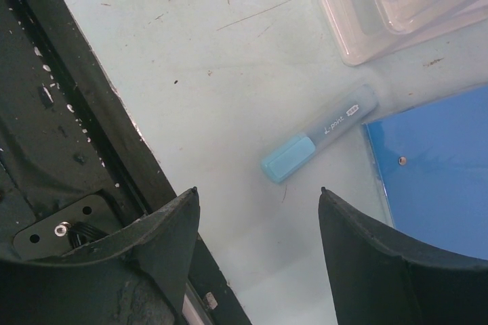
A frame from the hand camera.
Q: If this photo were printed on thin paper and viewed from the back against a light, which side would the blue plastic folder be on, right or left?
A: Left.
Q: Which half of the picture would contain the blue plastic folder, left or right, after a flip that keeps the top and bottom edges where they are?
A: Left.
